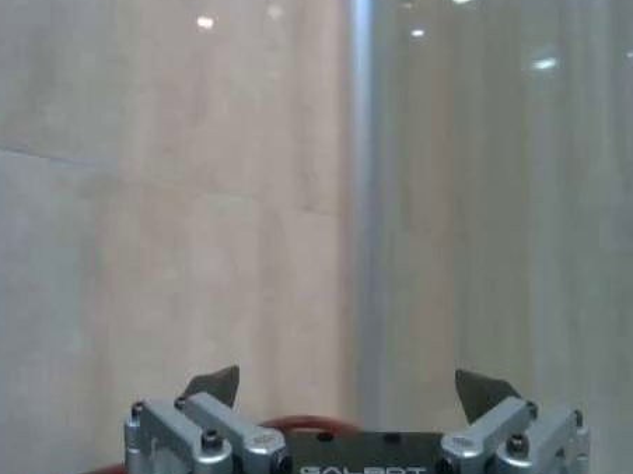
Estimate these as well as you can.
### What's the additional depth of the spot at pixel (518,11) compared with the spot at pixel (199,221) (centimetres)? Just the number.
82.7

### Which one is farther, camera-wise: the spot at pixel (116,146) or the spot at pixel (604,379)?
spot at pixel (604,379)

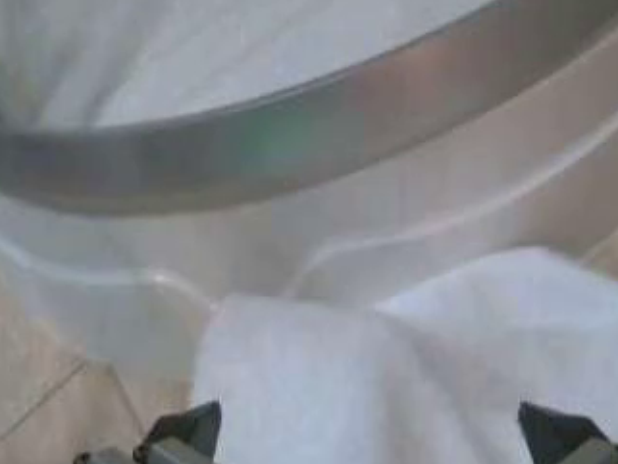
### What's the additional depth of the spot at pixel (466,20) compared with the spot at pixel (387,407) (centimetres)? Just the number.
10.7

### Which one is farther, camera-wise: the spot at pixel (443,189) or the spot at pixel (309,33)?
spot at pixel (309,33)

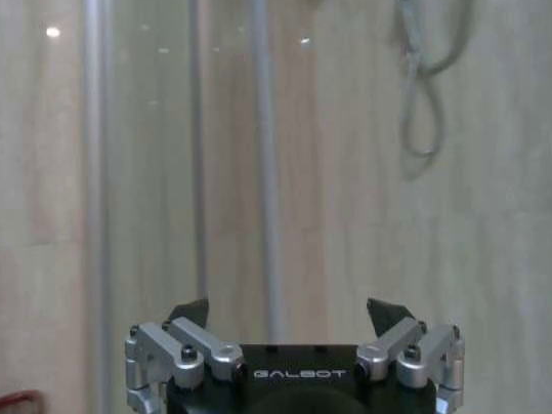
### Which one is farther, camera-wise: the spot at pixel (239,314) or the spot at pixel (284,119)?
spot at pixel (284,119)

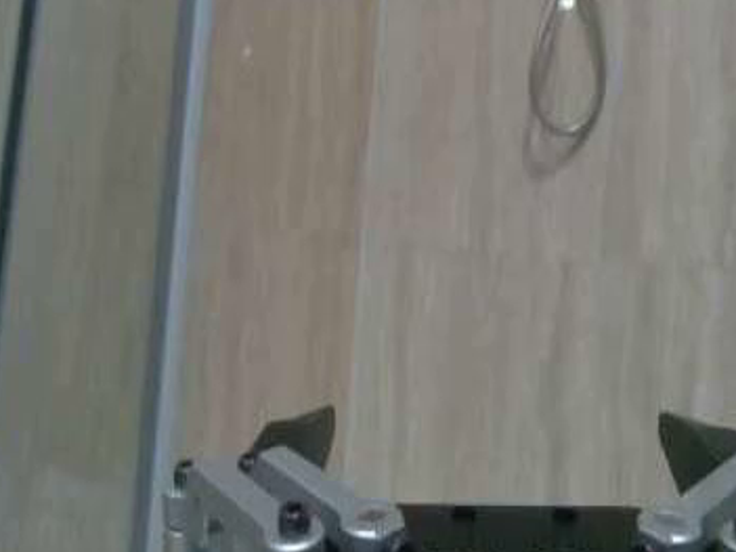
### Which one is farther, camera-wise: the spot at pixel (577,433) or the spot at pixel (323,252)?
spot at pixel (323,252)

